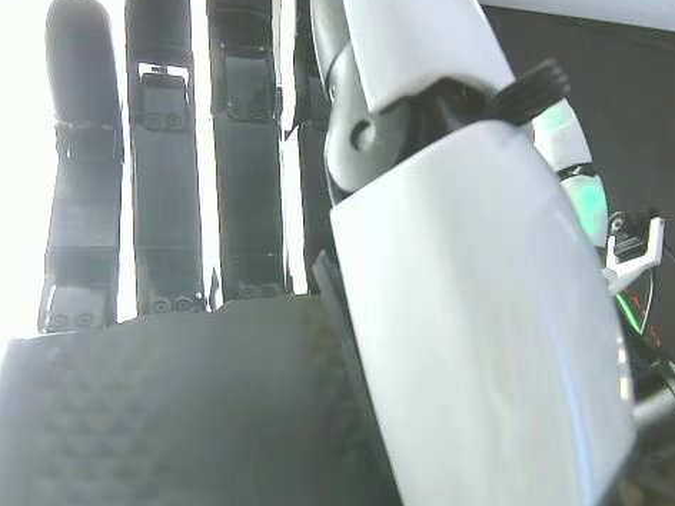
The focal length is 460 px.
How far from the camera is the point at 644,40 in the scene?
0.645 m

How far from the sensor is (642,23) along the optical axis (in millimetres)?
592

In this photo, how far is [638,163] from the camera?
2.325ft

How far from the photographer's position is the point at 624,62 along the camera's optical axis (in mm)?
663

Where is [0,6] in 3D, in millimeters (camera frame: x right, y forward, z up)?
(-245, 326, 179)

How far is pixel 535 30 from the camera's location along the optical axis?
2.240 ft

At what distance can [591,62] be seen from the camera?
0.675 m

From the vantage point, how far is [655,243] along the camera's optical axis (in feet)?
1.200

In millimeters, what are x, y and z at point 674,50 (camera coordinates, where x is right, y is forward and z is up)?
(493, 640, 297)

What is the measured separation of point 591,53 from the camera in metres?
0.671

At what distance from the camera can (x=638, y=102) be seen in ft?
2.225

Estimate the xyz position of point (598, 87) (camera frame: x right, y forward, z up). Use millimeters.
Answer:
(403, 686, 255)
